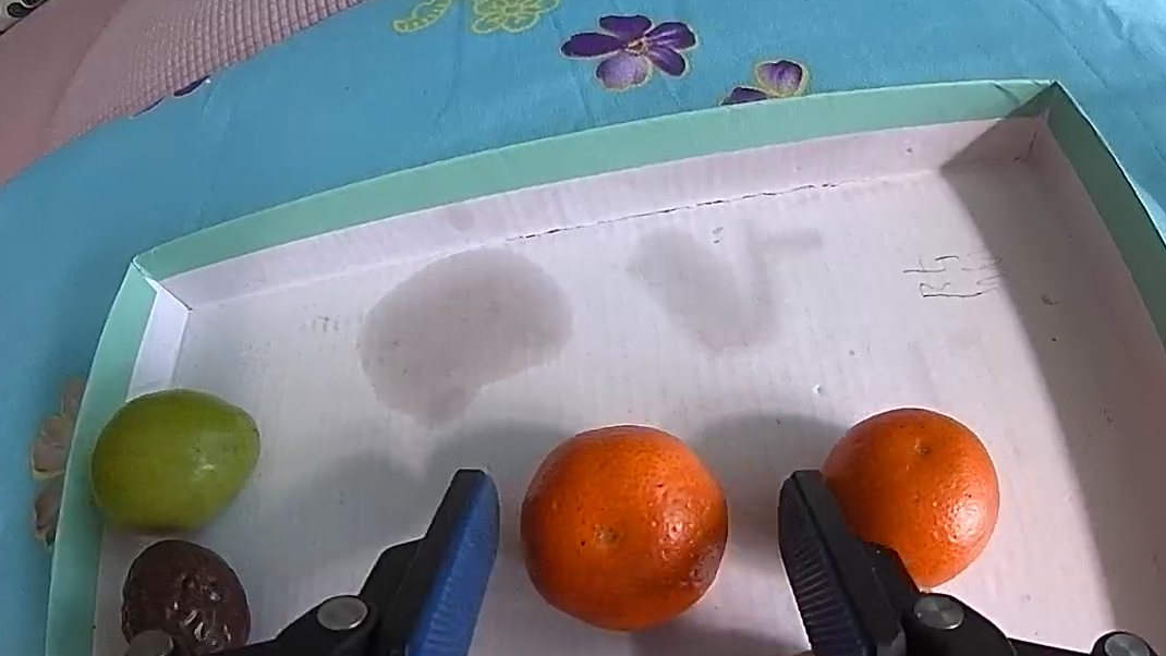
If the green fruit seen at 173,458 had to be moved to sit on the centre marker, should it go right or left?
a. right
b. left
-> a
If a bug swapped left and right in a detector, which object would it wrongly call the right one, the orange seen at 621,511 or the green fruit seen at 173,458?
a. the green fruit
b. the orange
-> a
